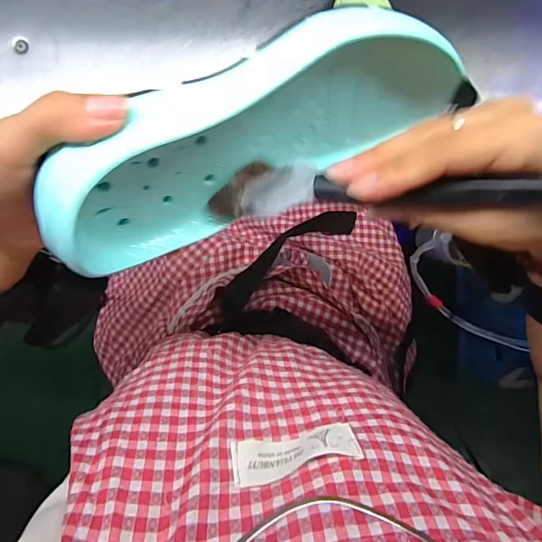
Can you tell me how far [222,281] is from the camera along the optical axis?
0.43 metres

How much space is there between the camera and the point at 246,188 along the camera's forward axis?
0.21 metres

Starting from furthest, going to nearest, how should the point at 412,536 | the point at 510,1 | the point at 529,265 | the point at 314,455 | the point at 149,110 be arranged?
the point at 510,1 > the point at 529,265 > the point at 314,455 > the point at 412,536 > the point at 149,110

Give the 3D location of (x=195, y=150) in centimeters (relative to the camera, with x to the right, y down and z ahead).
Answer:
(-3.5, -5.7, 18.9)

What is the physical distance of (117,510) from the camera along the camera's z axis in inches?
7.86

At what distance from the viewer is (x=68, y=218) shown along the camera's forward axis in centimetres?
15.7

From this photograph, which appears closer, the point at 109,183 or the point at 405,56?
the point at 109,183

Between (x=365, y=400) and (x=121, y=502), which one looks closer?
(x=121, y=502)

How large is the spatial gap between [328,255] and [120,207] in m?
0.35

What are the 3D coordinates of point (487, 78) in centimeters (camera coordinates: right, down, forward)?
(29.5, -26.6, 55.7)

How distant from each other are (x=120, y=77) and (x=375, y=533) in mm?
514

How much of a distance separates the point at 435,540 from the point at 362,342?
250mm

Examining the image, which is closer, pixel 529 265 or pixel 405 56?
pixel 405 56

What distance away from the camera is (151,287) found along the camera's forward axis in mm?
514

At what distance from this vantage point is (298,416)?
0.850ft

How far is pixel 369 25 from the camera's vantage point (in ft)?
0.60

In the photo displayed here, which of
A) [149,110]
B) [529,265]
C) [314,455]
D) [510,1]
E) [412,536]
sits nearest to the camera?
[149,110]

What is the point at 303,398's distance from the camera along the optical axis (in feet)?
0.90

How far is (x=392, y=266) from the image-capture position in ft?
1.74

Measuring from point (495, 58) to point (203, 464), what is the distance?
60.7 centimetres

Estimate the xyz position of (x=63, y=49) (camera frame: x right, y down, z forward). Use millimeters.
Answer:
(-255, -273, 480)

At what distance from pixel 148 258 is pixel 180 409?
10.4 centimetres

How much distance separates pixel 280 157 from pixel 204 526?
0.574ft
